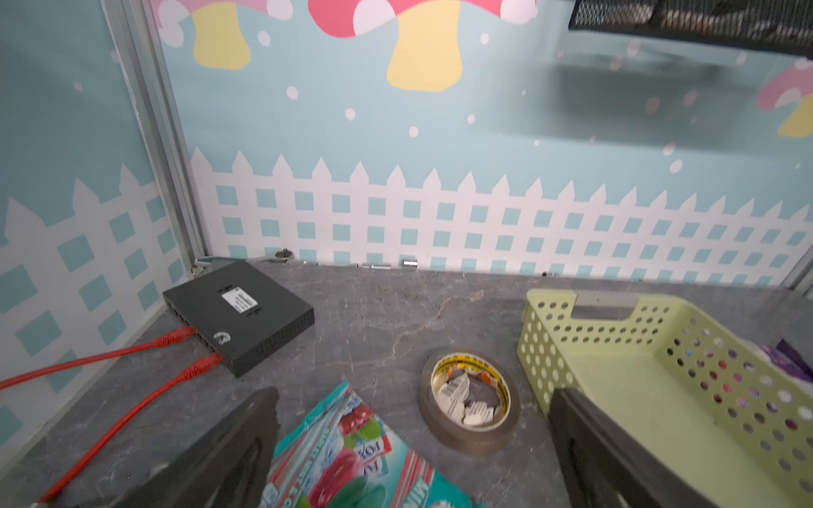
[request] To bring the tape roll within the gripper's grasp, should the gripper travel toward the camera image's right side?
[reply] Yes
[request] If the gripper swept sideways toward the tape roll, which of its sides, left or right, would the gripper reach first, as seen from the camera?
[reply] Left
